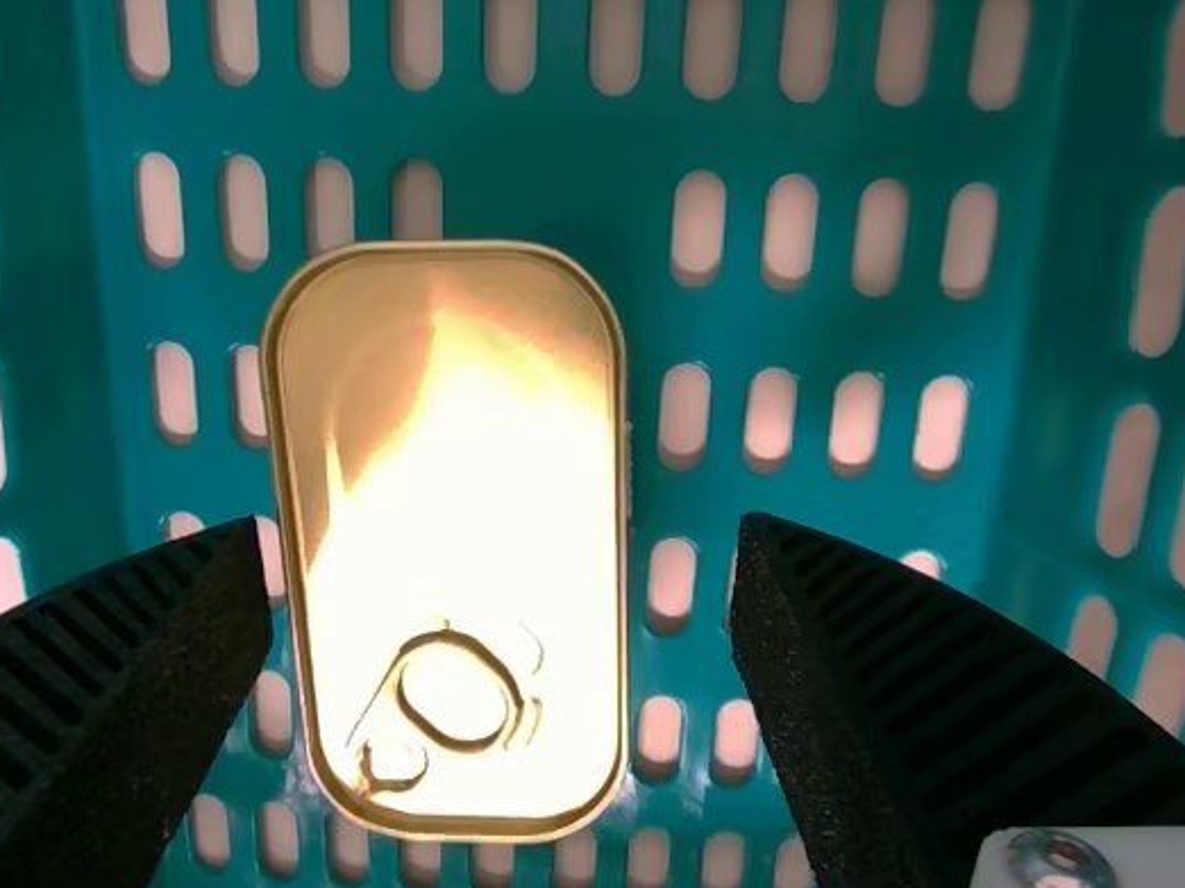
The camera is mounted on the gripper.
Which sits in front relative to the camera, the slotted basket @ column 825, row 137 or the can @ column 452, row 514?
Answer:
can
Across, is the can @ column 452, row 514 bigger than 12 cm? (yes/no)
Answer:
no
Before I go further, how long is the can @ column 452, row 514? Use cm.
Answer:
10.3
